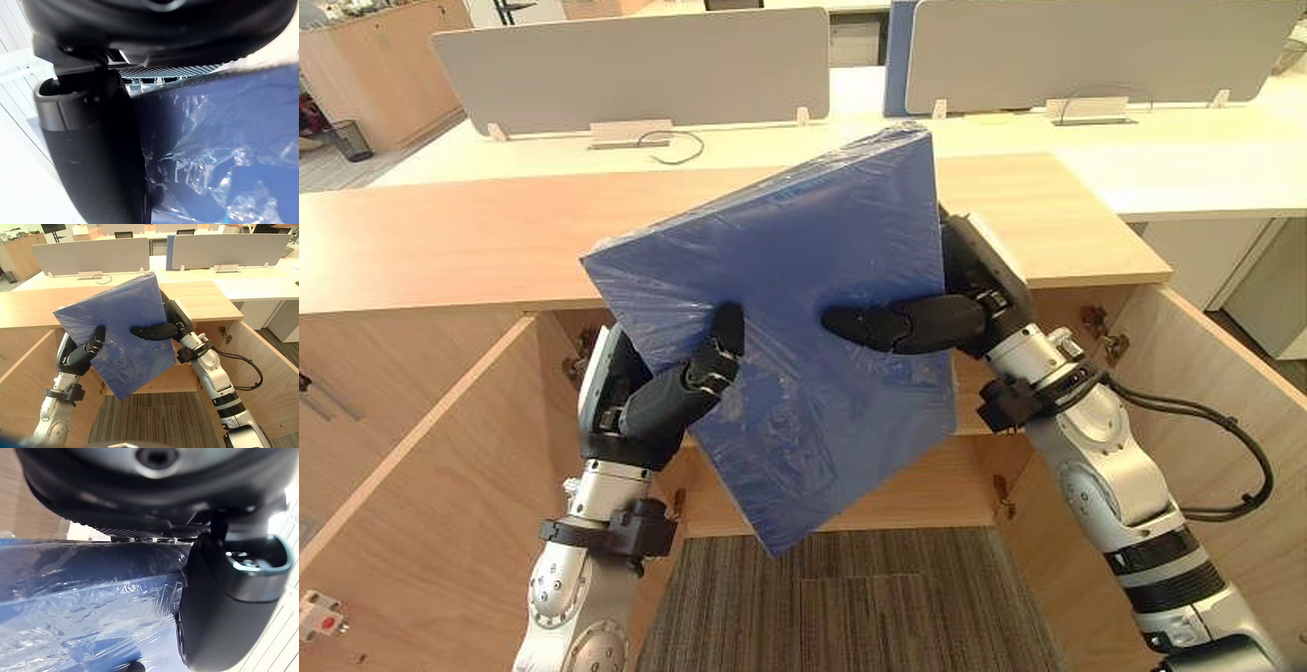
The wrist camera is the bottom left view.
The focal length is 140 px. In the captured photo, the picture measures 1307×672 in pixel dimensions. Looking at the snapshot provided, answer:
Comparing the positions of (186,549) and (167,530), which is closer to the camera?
(167,530)

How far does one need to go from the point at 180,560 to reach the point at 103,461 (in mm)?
56

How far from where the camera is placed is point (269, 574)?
0.047 m

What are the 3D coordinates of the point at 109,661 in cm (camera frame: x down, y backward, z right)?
(6.0, -8.7, -2.9)

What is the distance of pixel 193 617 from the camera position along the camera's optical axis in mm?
74

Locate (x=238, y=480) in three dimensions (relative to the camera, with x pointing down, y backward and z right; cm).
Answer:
(-2.3, -3.8, 2.2)

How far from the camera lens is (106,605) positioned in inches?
2.40

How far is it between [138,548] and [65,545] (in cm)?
3.5

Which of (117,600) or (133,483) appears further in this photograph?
(117,600)

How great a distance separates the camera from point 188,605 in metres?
0.075

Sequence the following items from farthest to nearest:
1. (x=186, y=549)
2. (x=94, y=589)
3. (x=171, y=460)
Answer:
1. (x=186, y=549)
2. (x=94, y=589)
3. (x=171, y=460)

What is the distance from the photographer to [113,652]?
82 millimetres

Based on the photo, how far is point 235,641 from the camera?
0.067 metres

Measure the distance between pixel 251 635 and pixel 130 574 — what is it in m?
0.062

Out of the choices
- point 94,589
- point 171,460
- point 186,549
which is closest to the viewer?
point 171,460

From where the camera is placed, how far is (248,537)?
2.07 inches

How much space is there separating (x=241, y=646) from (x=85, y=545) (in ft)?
0.297

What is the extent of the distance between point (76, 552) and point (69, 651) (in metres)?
0.045

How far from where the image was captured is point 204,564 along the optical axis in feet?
0.198

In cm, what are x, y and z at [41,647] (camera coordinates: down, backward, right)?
(3.3, -5.6, -4.7)

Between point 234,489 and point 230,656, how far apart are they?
8.2 centimetres

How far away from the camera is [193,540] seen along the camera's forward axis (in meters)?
0.083
